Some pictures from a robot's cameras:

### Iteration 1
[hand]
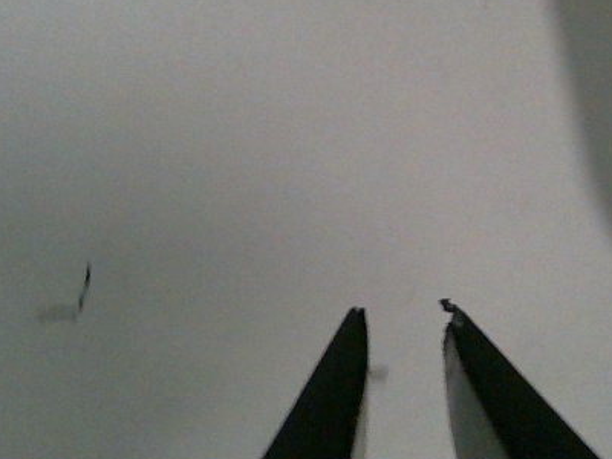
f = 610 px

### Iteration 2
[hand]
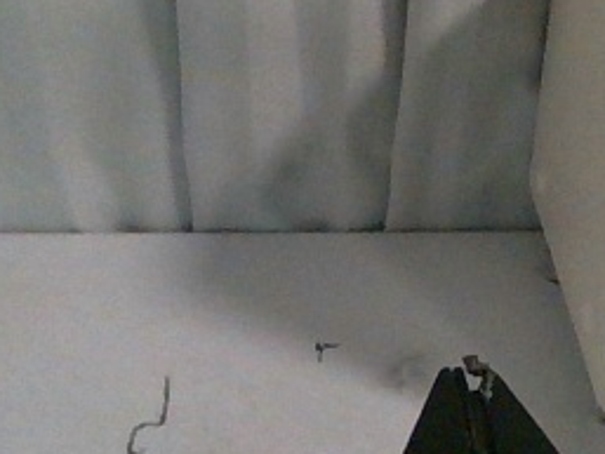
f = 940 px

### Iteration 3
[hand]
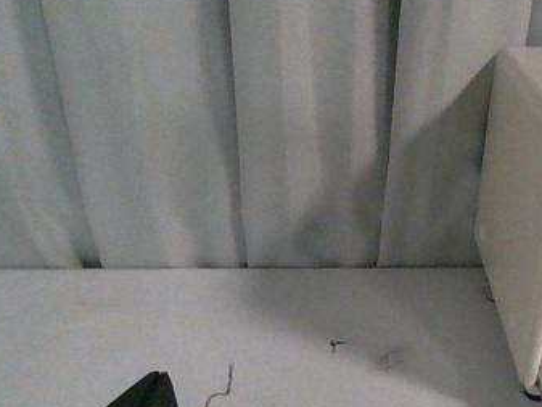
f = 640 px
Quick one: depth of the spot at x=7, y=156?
53.7 cm.
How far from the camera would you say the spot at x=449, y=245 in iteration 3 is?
55.1 cm.
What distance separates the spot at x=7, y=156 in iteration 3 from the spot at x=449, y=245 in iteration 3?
36.8 cm.
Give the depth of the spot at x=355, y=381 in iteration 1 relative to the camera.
8.2 cm.
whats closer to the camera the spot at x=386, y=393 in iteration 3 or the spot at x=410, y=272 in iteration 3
The spot at x=386, y=393 in iteration 3.
